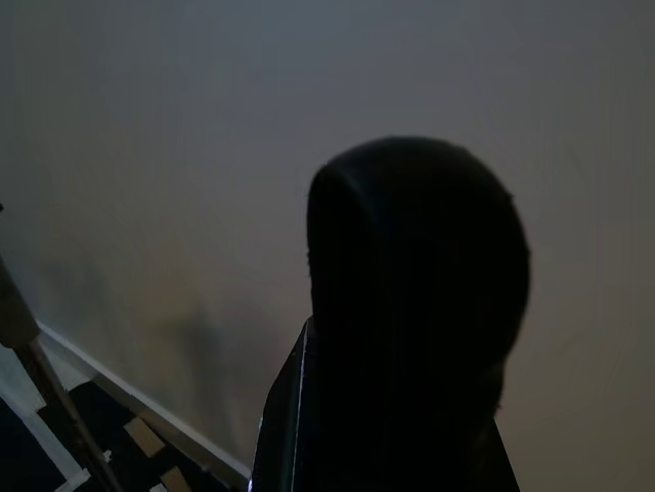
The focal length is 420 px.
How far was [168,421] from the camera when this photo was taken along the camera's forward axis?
814 millimetres

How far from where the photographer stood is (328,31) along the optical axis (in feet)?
0.975

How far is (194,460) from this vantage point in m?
0.790

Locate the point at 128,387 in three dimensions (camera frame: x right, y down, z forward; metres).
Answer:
(-0.416, 0.306, 0.860)

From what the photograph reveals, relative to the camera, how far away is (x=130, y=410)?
88.5 cm

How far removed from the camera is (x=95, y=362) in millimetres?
900

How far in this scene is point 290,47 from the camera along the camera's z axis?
322 millimetres

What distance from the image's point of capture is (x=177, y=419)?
798 mm

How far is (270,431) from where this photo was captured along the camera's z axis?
70 millimetres

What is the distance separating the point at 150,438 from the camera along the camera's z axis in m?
0.846
